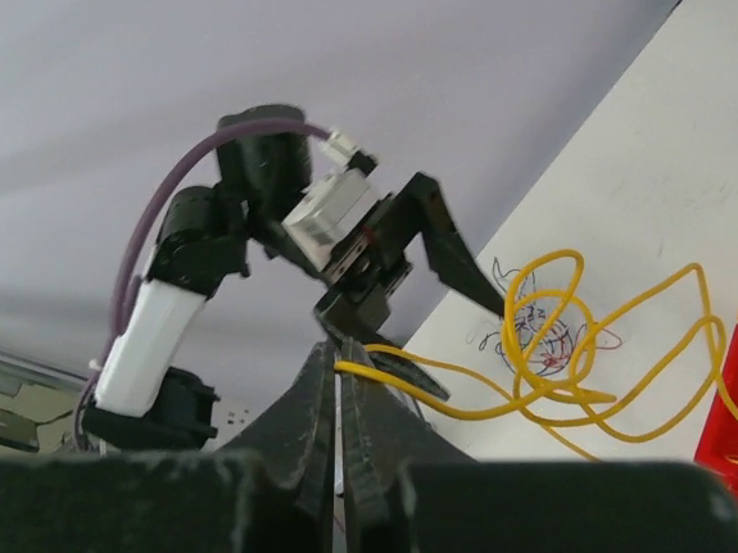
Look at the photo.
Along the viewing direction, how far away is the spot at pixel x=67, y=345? Around 87.0 centimetres
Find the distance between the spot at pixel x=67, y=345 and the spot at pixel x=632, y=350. Around 81.6 centimetres
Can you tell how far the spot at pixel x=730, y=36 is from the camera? Around 68.2 centimetres
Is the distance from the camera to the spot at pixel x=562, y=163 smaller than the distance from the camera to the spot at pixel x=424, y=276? Yes
